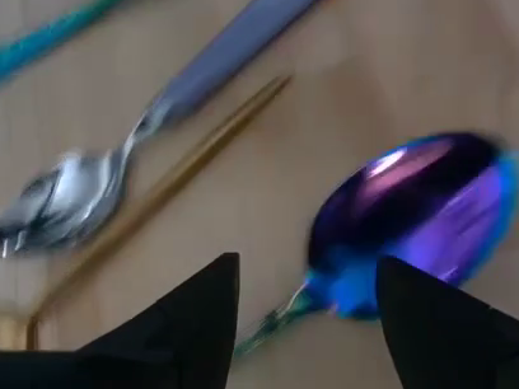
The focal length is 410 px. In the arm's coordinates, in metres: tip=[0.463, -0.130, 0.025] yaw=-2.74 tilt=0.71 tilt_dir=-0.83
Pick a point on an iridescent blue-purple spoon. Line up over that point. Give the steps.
Iridescent blue-purple spoon: at (416, 215)
Going straight down, the gripper lands at: (317, 279)
Offset right in the picture ≈ 0.026 m
Offset up in the picture ≈ 0.013 m
Picture right, in the arm's axes = (cos(yaw), sin(yaw)) = (cos(-2.74), sin(-2.74)) = (-0.920, -0.391)
Picture up, in the arm's axes = (-sin(yaw), cos(yaw)) = (0.391, -0.920)
Move = offset right · picture right + offset up · picture up = 0.026 · (-0.920, -0.391) + 0.013 · (0.391, -0.920) = (-0.019, -0.022) m
Goal = tip + move = (0.463, -0.130) + (-0.019, -0.022) = (0.444, -0.152) m
Length of the move = √((-0.019)² + (-0.022)²) = 0.029 m
Already lined up (within 0.02 m)? 0.029 ≥ 0.02, so no
